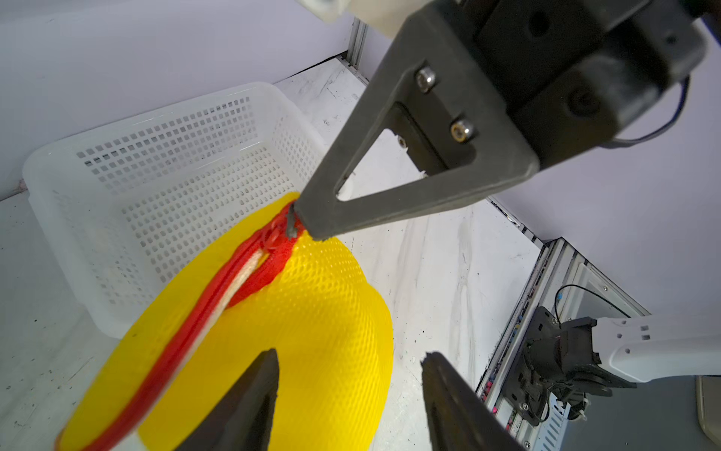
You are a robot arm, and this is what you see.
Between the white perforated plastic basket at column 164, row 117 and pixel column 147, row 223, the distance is 15.7 cm.
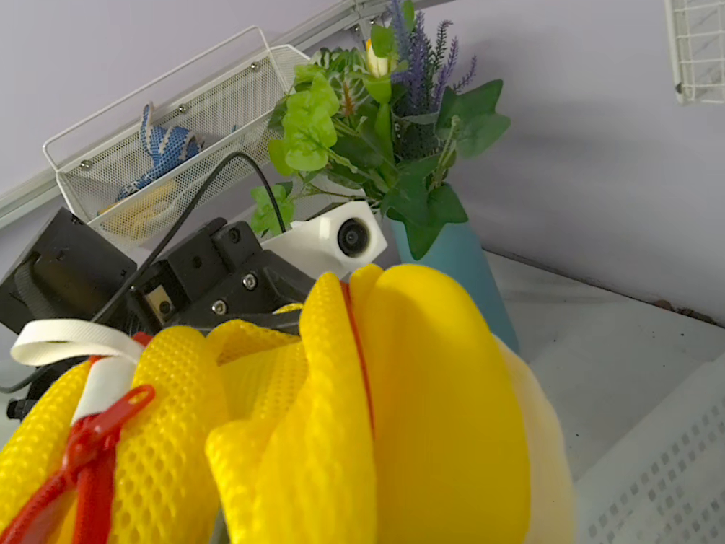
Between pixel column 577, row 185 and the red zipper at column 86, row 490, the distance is 61.7 cm.
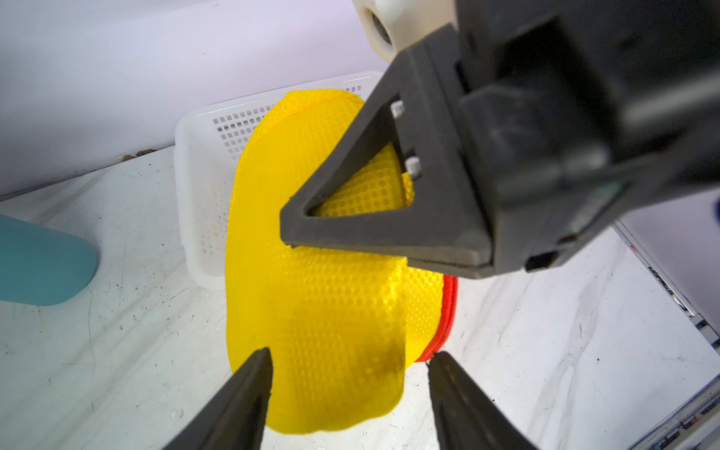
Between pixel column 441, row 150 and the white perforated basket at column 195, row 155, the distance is 41.4 cm.
